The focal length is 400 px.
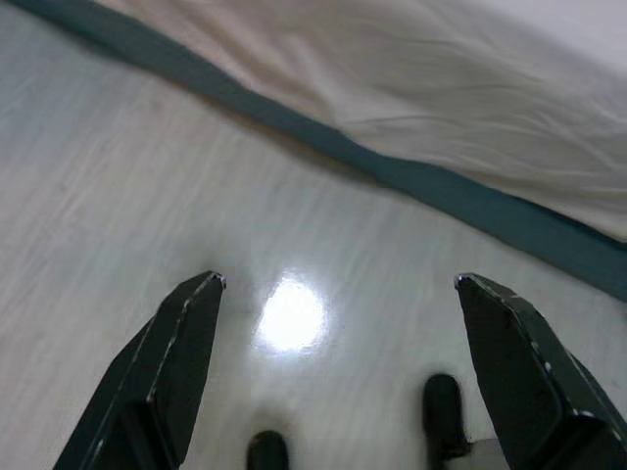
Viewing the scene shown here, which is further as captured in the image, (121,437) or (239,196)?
(239,196)

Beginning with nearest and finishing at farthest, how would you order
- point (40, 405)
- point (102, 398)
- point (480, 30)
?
point (102, 398)
point (480, 30)
point (40, 405)

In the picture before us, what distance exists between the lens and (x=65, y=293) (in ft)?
1.964

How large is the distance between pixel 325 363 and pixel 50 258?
0.454m

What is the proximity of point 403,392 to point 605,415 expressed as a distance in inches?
24.80

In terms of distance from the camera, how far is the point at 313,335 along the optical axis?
645mm

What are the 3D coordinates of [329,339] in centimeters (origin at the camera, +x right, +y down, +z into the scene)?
(2.1, 17.2, 64.9)

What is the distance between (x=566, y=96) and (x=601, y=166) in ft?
0.284

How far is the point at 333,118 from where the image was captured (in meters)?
0.444

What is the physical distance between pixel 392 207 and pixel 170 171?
0.389 metres

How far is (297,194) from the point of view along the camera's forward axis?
27.58 inches

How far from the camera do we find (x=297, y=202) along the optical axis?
699 mm

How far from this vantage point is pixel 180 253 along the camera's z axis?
64.3 cm

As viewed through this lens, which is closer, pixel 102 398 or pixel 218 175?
pixel 102 398

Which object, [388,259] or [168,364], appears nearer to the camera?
[168,364]

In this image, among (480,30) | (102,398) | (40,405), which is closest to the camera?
(102,398)

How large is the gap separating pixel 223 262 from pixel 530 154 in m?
0.461

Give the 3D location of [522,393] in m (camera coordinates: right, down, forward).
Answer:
(0.040, 0.031, 0.077)

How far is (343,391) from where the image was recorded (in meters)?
0.632

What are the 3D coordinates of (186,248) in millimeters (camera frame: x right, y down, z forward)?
(-210, 25, 646)

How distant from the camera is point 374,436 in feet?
2.024

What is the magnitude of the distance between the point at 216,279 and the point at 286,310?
55.1cm

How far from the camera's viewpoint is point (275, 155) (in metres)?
0.709
